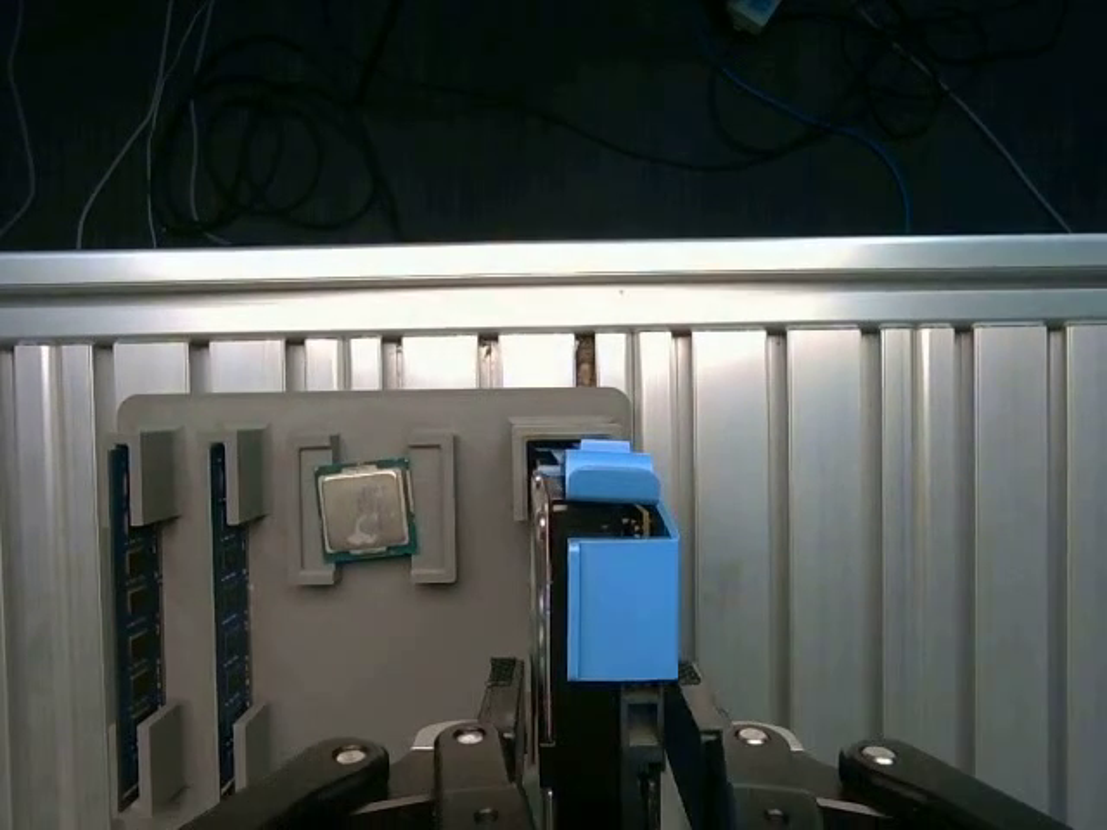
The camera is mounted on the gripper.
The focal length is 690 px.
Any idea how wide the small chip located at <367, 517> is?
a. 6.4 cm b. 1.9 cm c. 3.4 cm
c
